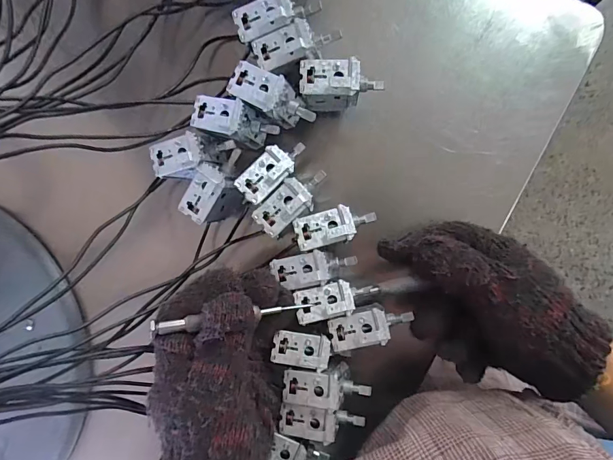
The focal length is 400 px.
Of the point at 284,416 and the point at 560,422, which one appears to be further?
the point at 284,416

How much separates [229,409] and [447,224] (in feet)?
0.594

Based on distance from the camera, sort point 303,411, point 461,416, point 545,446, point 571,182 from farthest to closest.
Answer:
point 571,182 → point 303,411 → point 461,416 → point 545,446

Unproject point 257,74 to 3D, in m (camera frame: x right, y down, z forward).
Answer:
(-0.031, -0.098, 0.249)

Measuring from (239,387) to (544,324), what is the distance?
0.178 m

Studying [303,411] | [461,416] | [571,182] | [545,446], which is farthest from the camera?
[571,182]

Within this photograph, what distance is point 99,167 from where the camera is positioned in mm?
636

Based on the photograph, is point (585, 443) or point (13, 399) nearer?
point (585, 443)

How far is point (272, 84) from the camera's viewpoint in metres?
0.244

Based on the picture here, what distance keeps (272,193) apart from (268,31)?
10.4cm

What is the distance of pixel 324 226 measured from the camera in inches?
10.21

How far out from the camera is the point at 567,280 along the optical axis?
1.176 m

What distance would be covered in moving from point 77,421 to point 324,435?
0.230 m

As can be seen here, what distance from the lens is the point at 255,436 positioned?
23.1 cm

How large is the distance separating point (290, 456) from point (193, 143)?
22.1 cm

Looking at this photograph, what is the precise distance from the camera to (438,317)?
259 mm

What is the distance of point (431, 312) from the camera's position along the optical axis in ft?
0.858

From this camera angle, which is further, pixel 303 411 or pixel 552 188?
pixel 552 188

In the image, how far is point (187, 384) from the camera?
0.220 m

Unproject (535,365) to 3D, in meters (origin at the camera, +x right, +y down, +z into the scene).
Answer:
(0.139, 0.082, 0.240)

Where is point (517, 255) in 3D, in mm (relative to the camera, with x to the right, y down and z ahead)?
(131, 16, 246)

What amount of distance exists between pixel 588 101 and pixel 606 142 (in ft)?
0.428

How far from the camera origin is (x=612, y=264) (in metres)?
1.166
